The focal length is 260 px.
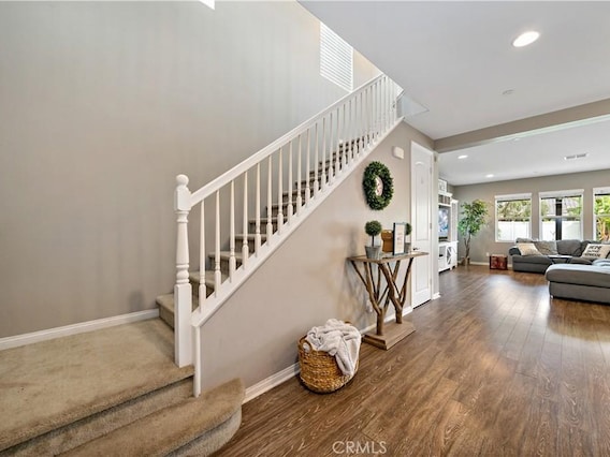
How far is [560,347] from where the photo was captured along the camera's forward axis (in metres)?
2.52

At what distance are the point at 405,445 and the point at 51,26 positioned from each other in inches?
148

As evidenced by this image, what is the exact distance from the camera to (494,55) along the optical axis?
226cm

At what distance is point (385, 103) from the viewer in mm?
3421

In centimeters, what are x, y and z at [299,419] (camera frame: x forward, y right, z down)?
(163, -3, 122)

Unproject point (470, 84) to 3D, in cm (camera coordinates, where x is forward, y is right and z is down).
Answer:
(271, 177, -154)

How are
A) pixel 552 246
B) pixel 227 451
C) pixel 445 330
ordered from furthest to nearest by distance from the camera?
pixel 552 246 > pixel 445 330 > pixel 227 451

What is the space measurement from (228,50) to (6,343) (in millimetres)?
3251

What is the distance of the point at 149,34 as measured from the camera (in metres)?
2.41

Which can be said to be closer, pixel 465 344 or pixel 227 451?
pixel 227 451

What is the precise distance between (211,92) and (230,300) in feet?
7.37

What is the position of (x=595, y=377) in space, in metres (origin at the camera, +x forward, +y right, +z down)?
(2.01, 2.32, 1.18)

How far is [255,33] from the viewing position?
10.3 ft

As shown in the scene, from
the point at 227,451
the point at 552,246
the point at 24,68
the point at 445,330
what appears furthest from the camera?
the point at 552,246

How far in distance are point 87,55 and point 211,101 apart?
1.00 m

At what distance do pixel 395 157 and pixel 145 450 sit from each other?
3612 millimetres

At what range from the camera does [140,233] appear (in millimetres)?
2354

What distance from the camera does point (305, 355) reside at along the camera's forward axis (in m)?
1.94

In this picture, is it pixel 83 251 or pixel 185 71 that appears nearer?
pixel 83 251

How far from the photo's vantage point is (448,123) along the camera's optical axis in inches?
146

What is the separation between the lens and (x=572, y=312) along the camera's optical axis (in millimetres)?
3550

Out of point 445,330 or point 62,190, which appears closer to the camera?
point 62,190

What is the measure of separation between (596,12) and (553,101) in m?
1.47
